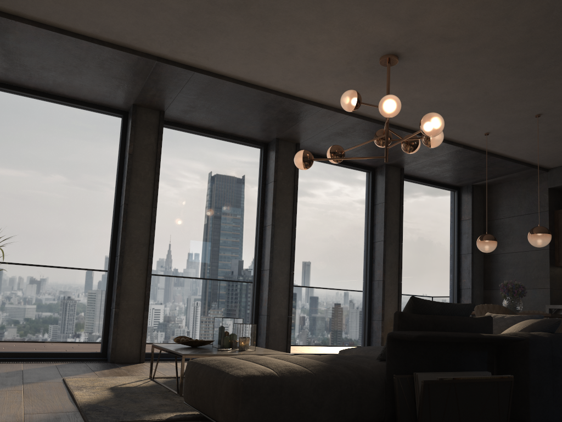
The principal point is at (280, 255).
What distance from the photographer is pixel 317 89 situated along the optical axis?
17.2ft

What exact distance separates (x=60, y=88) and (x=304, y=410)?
4.76 meters

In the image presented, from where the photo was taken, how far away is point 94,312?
562 cm

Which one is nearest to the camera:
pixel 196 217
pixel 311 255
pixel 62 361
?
pixel 62 361

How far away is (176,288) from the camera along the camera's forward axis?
610 centimetres

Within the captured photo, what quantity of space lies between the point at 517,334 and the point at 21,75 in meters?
5.31

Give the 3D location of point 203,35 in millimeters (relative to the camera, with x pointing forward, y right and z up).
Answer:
(4309, -690, 1954)

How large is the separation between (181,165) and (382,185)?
3.11 m

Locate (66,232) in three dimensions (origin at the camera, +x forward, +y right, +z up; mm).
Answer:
(5548, -2459, 260)

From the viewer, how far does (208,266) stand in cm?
632

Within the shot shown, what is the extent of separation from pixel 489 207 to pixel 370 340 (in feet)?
10.7

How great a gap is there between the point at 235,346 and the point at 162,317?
2.23 m

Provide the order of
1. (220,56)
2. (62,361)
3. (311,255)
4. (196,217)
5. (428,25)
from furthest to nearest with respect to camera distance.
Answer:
(311,255) → (196,217) → (62,361) → (220,56) → (428,25)

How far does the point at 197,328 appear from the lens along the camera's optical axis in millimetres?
6184

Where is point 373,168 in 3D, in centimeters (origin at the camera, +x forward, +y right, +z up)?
(771, 147, 138)

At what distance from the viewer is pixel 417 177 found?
26.7ft

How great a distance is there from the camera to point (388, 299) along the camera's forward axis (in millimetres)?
7343

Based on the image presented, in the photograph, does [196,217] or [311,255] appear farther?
[311,255]

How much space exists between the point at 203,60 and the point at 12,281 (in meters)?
3.12

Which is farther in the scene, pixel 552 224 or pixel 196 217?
pixel 552 224

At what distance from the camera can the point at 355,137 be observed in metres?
6.44

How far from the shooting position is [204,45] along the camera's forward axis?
447cm
